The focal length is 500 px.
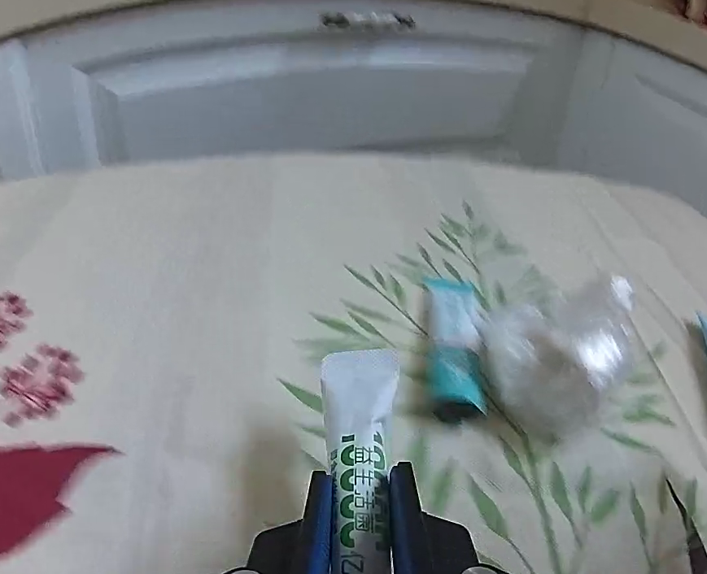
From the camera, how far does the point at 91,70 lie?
451 mm

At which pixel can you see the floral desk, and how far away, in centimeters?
(159, 297), 22.2 centimeters

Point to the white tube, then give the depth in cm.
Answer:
(358, 419), 12.9 cm

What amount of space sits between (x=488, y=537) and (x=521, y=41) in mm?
745

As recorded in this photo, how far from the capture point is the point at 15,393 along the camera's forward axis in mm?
170

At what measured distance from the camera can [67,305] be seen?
21.6 centimetres

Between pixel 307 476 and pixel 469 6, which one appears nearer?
pixel 307 476

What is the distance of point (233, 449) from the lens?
158 mm

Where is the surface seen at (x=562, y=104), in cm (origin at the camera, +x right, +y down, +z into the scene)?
(36.5, -33.6, 79.4)

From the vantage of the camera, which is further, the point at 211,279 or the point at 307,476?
the point at 211,279

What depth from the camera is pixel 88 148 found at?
502 millimetres

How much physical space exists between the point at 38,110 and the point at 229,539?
516 mm

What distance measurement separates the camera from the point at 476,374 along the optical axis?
176 mm

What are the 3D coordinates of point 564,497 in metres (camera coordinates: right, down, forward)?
(0.072, 0.070, 0.148)

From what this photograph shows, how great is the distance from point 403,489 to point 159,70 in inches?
21.05

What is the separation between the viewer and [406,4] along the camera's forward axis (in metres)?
0.568

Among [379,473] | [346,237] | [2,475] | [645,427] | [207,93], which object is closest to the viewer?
[379,473]

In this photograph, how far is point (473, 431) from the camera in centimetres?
17.0

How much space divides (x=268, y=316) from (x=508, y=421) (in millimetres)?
109
